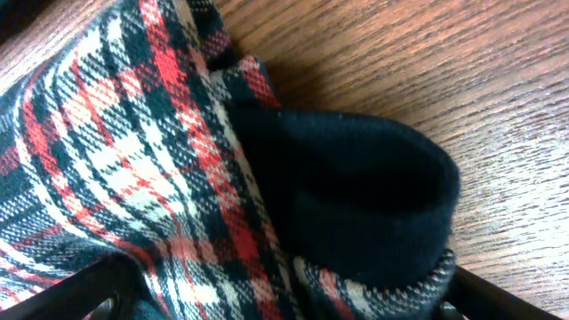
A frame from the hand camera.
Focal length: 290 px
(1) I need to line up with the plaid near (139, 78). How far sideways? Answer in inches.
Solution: 1.1 in left
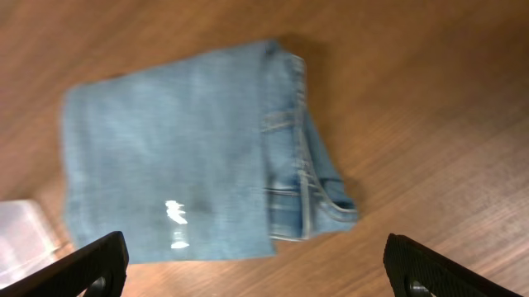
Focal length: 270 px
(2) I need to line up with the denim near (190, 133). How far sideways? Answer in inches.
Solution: 2.5 in left
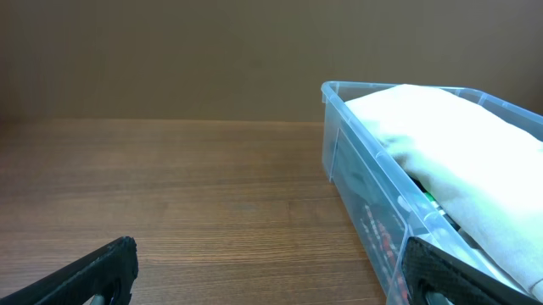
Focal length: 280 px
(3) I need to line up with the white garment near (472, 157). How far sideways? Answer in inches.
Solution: 7.6 in right
